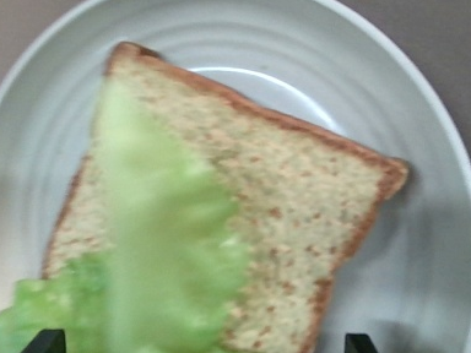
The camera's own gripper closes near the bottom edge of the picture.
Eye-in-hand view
Can you confirm the jaws are lined up with the bread to within 4 cm? -> No
